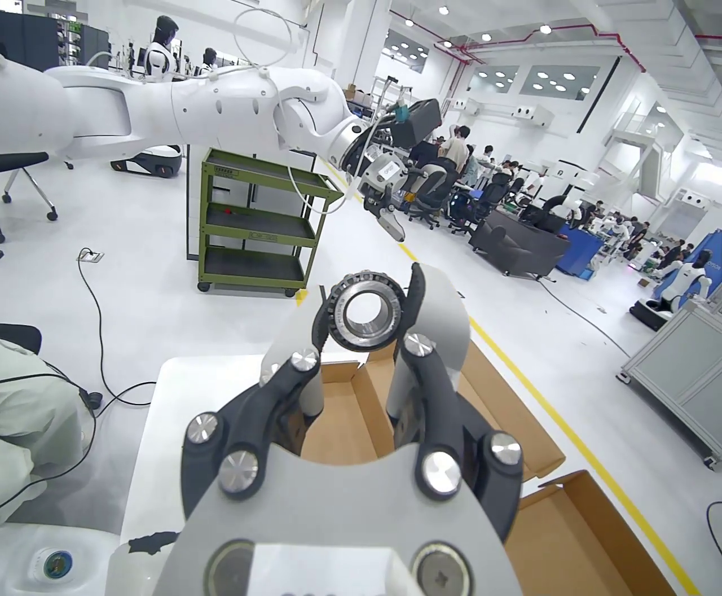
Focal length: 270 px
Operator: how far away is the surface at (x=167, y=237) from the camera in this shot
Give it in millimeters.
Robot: 1903 mm from the camera.
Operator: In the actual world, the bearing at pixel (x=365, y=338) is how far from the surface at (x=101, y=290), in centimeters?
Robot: About 181.6 cm, straight-line.
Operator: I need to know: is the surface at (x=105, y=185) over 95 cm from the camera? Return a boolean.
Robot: true
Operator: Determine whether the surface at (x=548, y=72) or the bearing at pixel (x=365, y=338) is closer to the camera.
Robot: Looks like the bearing at pixel (x=365, y=338).
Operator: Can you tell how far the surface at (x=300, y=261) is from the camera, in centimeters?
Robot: Its depth is about 188.1 cm.
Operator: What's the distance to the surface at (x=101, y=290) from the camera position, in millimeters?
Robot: Estimated at 1362 mm.
